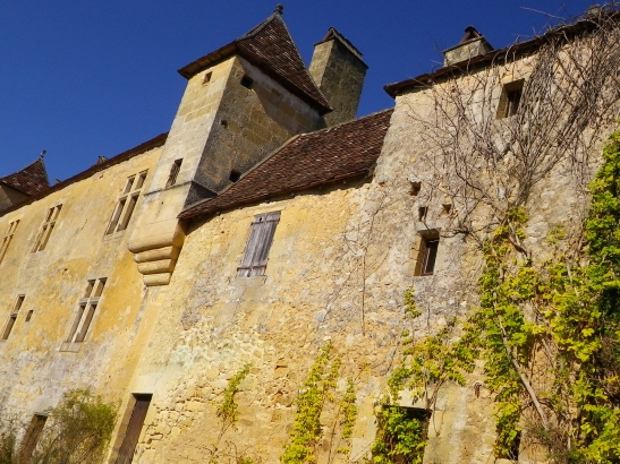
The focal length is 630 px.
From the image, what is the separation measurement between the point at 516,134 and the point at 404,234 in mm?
1846

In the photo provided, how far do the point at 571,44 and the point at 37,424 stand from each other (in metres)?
11.6

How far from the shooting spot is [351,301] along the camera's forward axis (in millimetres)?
7972

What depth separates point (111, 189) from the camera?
1525cm

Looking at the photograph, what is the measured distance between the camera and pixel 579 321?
598cm

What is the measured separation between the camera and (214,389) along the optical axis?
8.97 m

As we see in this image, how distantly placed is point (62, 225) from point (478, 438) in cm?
1340

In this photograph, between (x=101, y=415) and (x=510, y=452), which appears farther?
(x=101, y=415)

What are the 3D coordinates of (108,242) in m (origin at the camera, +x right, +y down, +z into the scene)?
(-4.43, 0.24, 13.81)

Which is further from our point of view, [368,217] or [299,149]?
[299,149]

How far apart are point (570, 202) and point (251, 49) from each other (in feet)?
26.9

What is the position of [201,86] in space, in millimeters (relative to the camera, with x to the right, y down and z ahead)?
(-2297, -3077, 13249)

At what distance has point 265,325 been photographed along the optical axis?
350 inches

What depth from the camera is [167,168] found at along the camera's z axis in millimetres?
12643

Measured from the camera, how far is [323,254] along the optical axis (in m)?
8.76

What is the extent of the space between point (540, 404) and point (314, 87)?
995cm

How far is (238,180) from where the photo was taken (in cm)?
1226

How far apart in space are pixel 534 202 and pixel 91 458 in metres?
7.89

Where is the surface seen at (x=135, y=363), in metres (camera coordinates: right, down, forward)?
(-2.94, 2.23, 10.60)

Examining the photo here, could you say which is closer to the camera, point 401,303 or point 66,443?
point 401,303

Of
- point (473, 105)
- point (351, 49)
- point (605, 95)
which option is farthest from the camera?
point (351, 49)

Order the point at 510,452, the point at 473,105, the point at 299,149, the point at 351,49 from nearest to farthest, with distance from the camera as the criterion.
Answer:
the point at 510,452 < the point at 473,105 < the point at 299,149 < the point at 351,49

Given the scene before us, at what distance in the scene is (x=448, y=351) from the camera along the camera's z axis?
6754 millimetres
